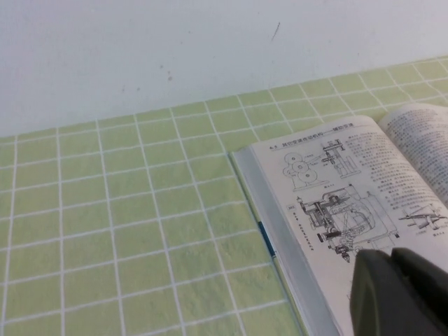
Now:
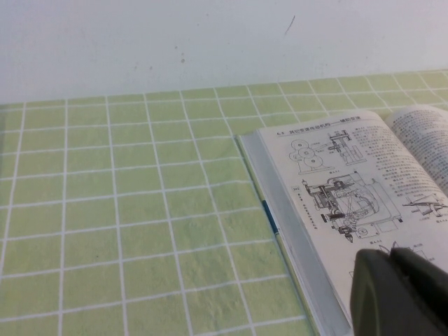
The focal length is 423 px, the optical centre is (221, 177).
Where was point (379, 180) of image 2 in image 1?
[375, 192]
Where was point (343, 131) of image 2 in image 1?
[336, 141]
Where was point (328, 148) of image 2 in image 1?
[322, 160]
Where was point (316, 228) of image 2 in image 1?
[313, 249]
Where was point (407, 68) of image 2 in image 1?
[400, 62]
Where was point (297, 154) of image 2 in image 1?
[291, 169]
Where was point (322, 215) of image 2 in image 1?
[318, 234]
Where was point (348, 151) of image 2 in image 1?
[342, 162]
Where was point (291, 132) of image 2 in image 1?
[284, 145]
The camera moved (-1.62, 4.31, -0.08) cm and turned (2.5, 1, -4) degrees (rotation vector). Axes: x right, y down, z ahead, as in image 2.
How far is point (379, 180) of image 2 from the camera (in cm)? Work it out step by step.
In image 1: (375, 192)
Lens distortion: small
Without the rotation = (375, 192) rotated by (-2.5, -1, 4) degrees = (365, 221)
Shift in y = 221 - 180 = 41 px
Pixels from centre = 221 - 177 = 44 px
Depth = (focal length * move down - pixels from centre * move ahead) / shift = (423 * 4.31 - 44 * (-0.08)) / 41 = (1823.13 - (-3.52)) / 41 = 1826.65 / 41 = 44.6 cm
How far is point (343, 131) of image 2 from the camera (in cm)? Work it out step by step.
In image 1: (336, 141)
Lens distortion: small
Without the rotation = (336, 141) rotated by (-2.5, -1, 4) degrees = (329, 167)
Shift in y = 167 - 131 = 36 px
Pixels from centre = 167 - 177 = -10 px
Depth = (focal length * move down - pixels from centre * move ahead) / shift = (423 * 4.31 - (-10) * (-0.08)) / 36 = (1823.13 - 0.8) / 36 = 1822.33 / 36 = 50.6 cm
